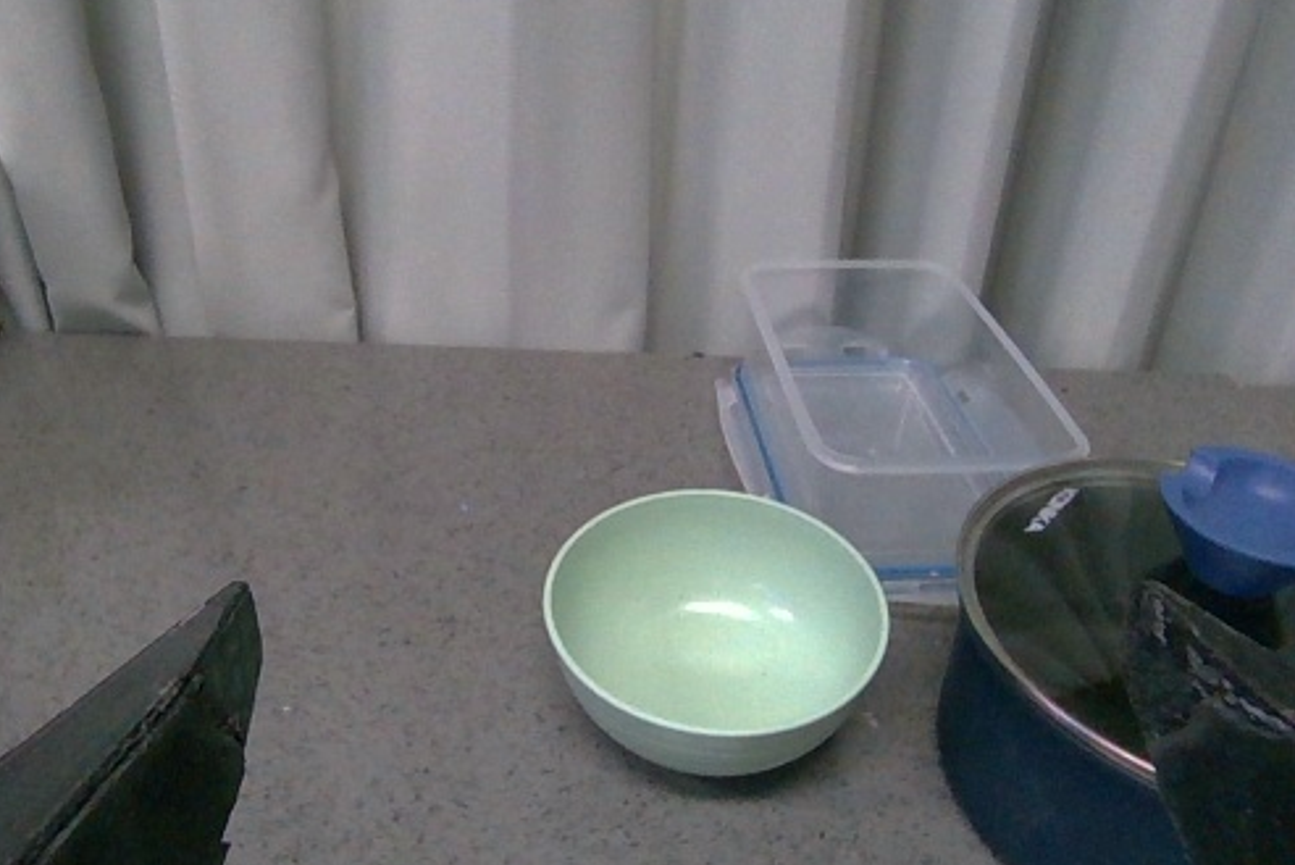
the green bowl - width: 13.1 cm
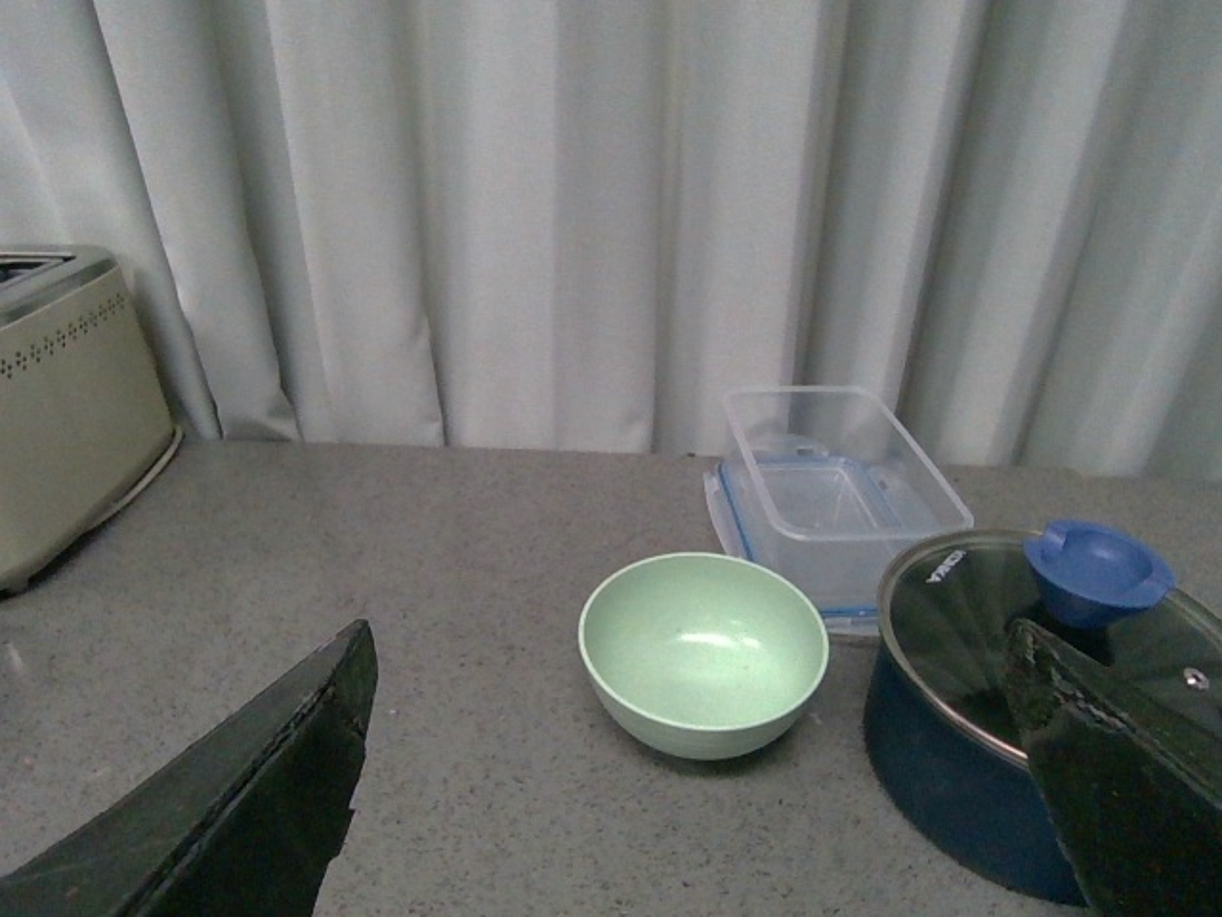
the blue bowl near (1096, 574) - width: 5.3 cm
